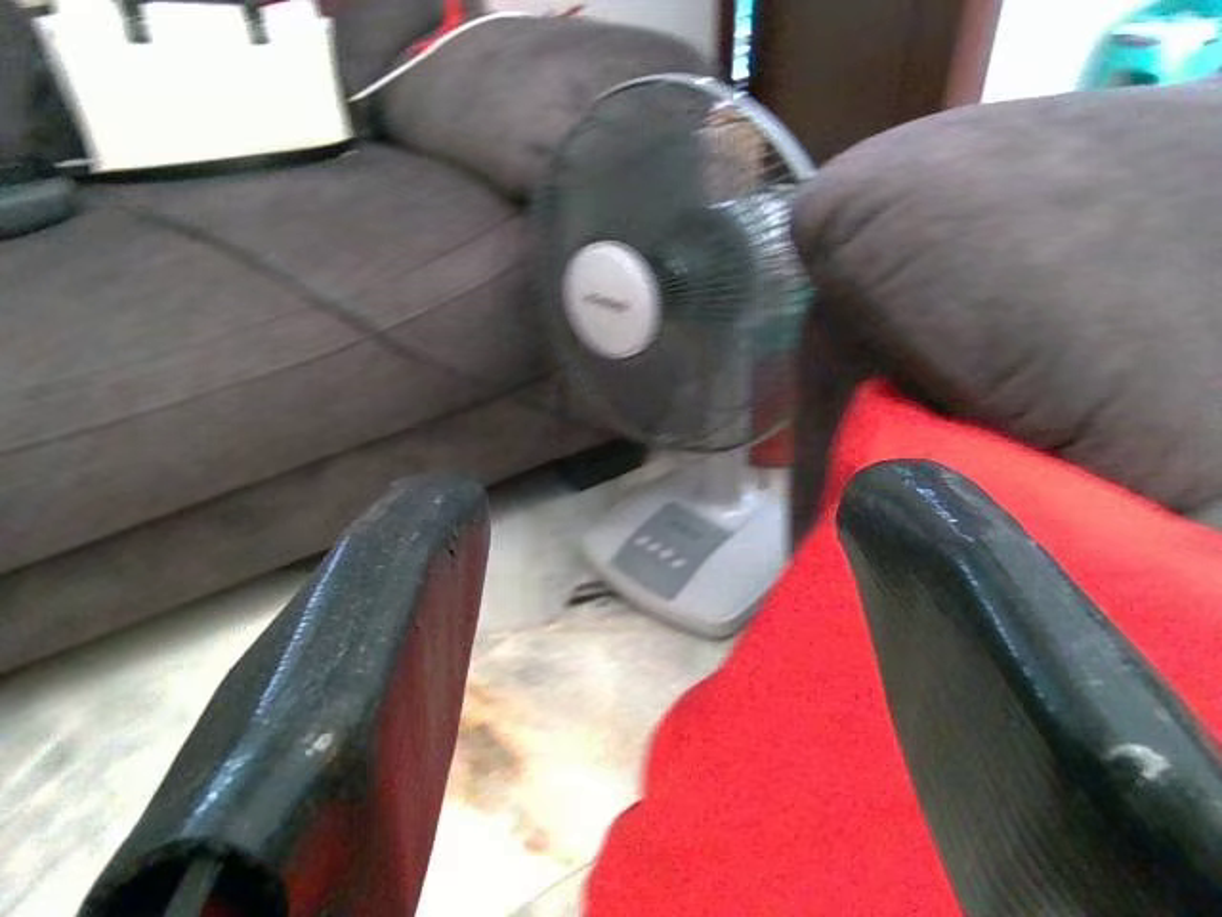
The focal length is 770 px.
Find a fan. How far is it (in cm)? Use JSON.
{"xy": [676, 287], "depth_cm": 65.6}
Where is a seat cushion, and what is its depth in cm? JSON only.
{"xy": [210, 335], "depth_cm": 70.4}
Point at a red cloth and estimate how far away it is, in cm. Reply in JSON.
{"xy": [778, 810], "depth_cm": 38.9}
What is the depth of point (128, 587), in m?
0.790
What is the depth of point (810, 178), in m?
0.475
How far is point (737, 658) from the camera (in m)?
0.435
